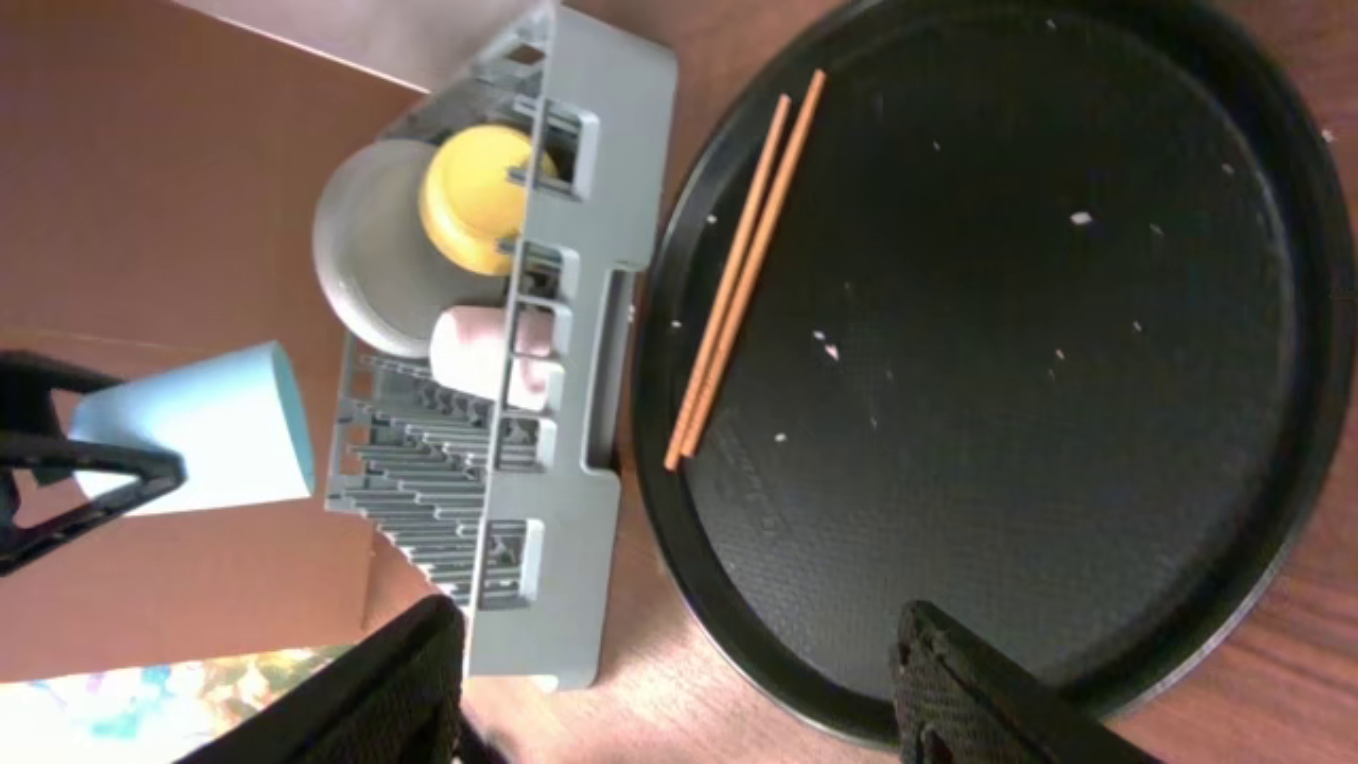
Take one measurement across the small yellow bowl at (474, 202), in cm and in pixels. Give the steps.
True span: about 10.8 cm
Edges: (466, 268), (480, 127)
Apparent span = sqrt((480 - 466)^2 + (268 - 127)^2) = 142 px
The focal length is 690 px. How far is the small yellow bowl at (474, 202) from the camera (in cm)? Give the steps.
Depth = focal length * true span / apparent span = 690 * 10.8 / 142 = 52.5 cm
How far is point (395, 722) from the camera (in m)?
0.076
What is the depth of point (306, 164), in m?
0.858
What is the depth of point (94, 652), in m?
0.791
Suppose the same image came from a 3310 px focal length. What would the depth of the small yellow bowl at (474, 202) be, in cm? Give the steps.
Depth = focal length * true span / apparent span = 3310 * 10.8 / 142 = 251.7 cm
